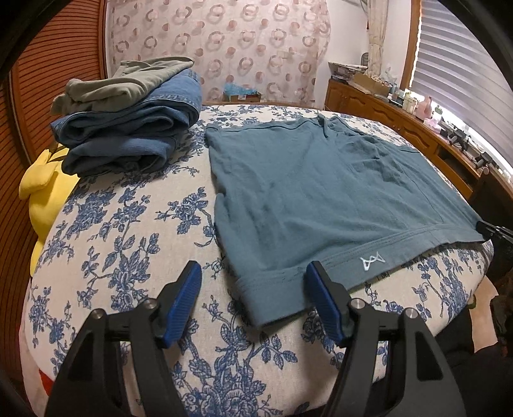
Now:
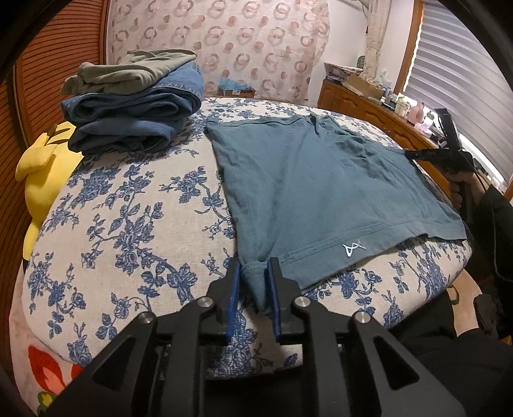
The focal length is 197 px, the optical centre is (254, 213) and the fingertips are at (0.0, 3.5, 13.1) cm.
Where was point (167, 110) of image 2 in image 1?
[162, 125]
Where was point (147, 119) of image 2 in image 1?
[140, 137]
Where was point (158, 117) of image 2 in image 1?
[153, 133]
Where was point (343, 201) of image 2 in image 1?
[357, 210]
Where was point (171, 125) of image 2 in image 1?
[167, 141]
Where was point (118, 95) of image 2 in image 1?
[107, 112]
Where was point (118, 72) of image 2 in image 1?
[104, 87]
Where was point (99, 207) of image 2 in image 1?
[93, 239]
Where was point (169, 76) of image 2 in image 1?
[162, 87]
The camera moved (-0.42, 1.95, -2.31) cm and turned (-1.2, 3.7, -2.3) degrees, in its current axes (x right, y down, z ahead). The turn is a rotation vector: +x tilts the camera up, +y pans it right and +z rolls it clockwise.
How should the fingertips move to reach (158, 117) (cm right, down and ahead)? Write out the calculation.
In image 1: (153, 133)
Lens distortion: too large to triangulate
Estimated depth ≈ 19.5 cm
Right of the camera ≈ -11.5 cm
Down from the camera ≈ -11.4 cm
From the fingertips = (right, down, depth) - fingertips = (-11.5, -11.4, 19.5) - (0.0, 3.5, 13.1) = (-11.5, -14.9, 6.4) cm
Between the fingers? no
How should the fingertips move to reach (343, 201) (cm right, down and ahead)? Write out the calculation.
In image 1: (357, 210)
Lens distortion: too large to triangulate
Estimated depth ≈ 18.8 cm
Right of the camera ≈ 9.2 cm
Down from the camera ≈ -1.2 cm
From the fingertips = (right, down, depth) - fingertips = (9.2, -1.2, 18.8) - (0.0, 3.5, 13.1) = (9.2, -4.7, 5.7) cm
Between the fingers? no
